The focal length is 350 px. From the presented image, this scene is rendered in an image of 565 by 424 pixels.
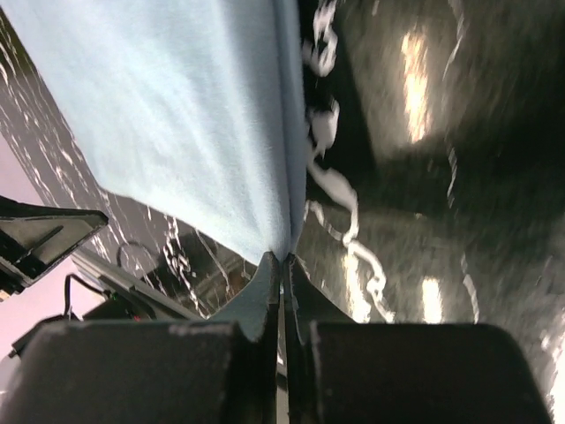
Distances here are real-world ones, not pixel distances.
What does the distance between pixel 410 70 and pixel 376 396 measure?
0.357 feet

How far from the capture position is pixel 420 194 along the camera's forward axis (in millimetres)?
131

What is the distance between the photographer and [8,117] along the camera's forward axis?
51.9cm

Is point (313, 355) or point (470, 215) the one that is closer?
point (313, 355)

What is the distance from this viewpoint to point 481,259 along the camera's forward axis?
0.418 feet

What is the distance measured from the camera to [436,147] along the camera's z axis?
0.119 meters

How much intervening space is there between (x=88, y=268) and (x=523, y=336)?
726mm

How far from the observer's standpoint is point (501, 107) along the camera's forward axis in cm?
10.0

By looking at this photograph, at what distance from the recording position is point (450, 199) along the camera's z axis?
124mm

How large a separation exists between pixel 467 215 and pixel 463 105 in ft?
0.129

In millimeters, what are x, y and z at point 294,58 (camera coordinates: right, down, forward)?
(3, -61, 133)

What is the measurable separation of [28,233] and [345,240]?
0.972 feet

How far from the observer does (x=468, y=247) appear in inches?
5.07

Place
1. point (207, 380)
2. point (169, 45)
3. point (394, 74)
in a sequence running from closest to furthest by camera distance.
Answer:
1. point (207, 380)
2. point (394, 74)
3. point (169, 45)

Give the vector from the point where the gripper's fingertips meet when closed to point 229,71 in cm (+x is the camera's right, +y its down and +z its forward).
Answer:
(-2.3, -8.2, 0.0)

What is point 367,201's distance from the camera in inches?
5.90

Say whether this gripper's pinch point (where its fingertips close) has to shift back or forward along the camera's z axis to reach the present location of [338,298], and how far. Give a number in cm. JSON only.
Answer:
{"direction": "forward", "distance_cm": 4.7}

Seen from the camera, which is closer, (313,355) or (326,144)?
(313,355)

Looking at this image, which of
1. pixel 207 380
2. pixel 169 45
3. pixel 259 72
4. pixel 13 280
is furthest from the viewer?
pixel 13 280

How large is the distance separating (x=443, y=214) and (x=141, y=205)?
0.280m

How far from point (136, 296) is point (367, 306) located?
43.3cm

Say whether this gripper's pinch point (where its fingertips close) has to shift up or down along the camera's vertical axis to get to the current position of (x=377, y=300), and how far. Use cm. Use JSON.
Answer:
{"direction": "down", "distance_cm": 2.4}

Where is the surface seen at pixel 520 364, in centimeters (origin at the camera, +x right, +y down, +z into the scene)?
(2.2, 1.4, 3.2)

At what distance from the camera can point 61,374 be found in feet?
0.102

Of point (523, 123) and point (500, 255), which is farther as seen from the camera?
point (500, 255)

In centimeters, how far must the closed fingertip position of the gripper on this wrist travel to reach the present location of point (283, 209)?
2.2

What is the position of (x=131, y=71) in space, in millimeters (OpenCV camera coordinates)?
(-94, -88, 209)
